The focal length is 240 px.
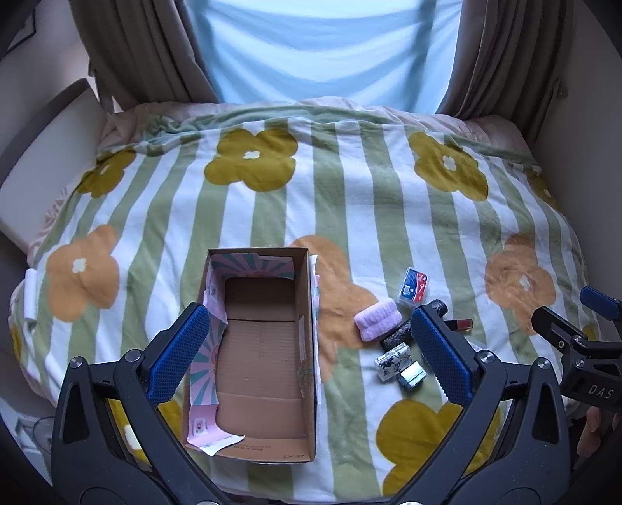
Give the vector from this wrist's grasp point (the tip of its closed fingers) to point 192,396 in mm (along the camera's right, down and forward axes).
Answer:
(-162, 180, 112)

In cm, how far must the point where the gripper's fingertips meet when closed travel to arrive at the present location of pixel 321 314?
30.6

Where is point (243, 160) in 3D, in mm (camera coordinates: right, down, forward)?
(-179, -207, 592)

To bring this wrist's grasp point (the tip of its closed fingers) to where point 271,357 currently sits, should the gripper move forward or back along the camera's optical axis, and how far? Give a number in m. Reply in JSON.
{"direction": "forward", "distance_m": 0.233}

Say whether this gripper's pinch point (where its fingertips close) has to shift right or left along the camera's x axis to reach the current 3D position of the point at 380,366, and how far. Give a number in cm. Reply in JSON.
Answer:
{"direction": "right", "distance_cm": 11.4}

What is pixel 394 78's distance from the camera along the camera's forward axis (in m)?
0.853

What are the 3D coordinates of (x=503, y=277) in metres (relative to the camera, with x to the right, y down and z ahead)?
(0.479, 0.099, 0.445)

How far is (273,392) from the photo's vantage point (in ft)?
1.070

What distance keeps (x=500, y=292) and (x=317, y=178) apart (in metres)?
0.529

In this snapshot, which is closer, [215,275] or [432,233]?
[215,275]

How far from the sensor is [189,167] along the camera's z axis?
595 millimetres

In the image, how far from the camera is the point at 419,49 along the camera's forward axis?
0.714 m

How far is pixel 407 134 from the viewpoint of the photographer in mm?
648

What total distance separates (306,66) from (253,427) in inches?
46.22

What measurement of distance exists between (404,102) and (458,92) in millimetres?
303

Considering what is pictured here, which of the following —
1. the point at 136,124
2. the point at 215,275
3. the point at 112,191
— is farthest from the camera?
the point at 136,124

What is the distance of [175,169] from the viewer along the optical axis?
23.60 inches

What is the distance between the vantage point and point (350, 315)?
0.415 m

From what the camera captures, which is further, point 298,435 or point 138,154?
point 138,154

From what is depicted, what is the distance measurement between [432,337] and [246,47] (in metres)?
1.102

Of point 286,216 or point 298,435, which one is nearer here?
point 298,435

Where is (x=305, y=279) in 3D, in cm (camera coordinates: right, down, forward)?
(-0.9, 6.2, 35.5)

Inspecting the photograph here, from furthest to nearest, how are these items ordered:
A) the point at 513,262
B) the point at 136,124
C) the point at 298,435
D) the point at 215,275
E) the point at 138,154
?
the point at 136,124, the point at 138,154, the point at 513,262, the point at 215,275, the point at 298,435

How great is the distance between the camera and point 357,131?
0.647 m

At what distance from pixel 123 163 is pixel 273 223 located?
0.611 metres

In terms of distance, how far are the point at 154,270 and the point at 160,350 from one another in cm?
45.4

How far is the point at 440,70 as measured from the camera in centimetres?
78.0
